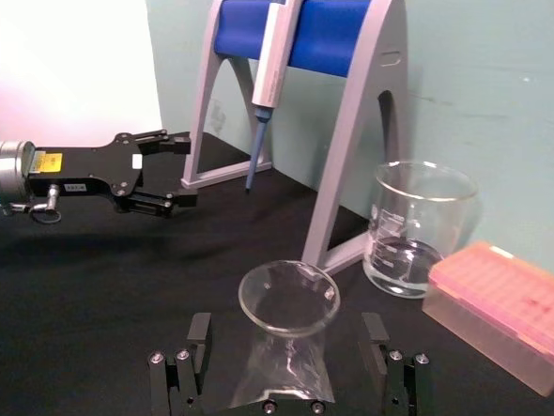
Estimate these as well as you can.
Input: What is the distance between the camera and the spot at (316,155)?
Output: 0.575 m
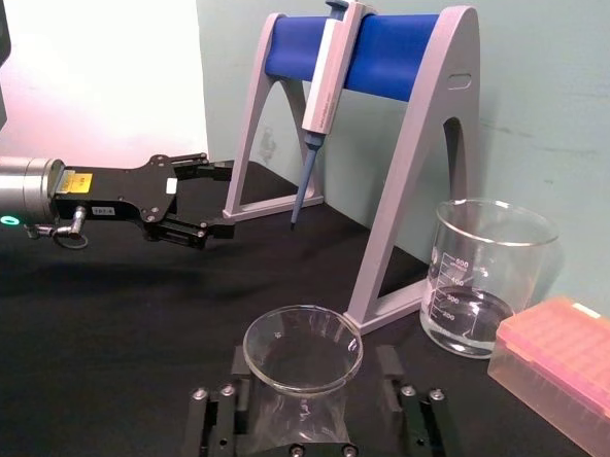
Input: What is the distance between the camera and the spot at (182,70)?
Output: 0.995 m
